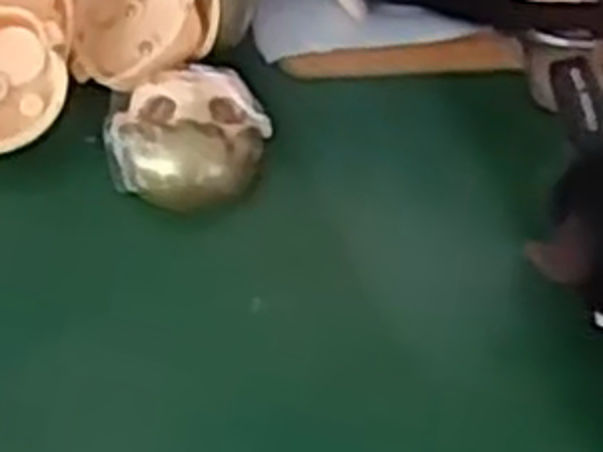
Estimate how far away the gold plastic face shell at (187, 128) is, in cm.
43.7
